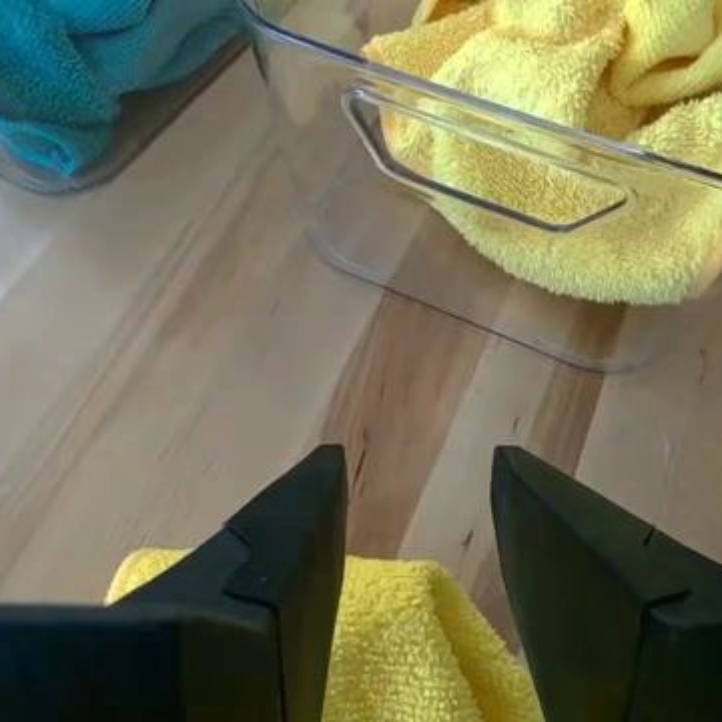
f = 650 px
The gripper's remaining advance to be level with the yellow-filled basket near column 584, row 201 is 7.5 cm.
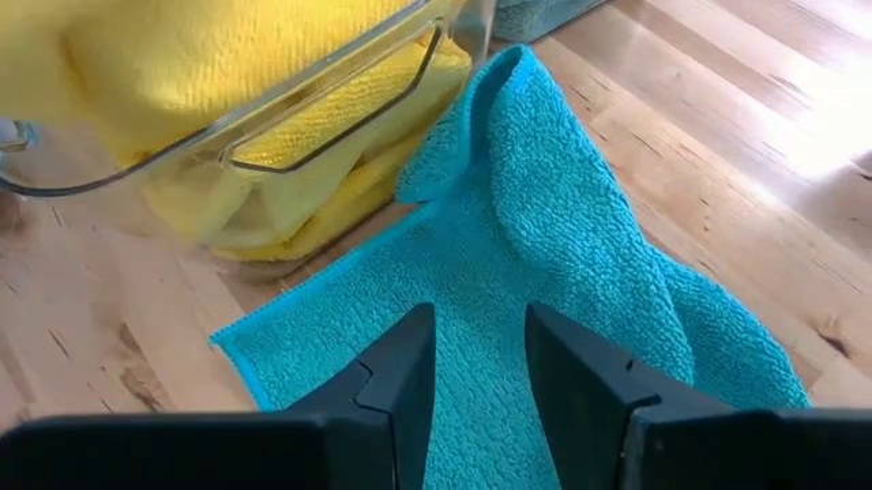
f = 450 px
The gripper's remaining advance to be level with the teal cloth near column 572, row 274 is 6.6 cm.
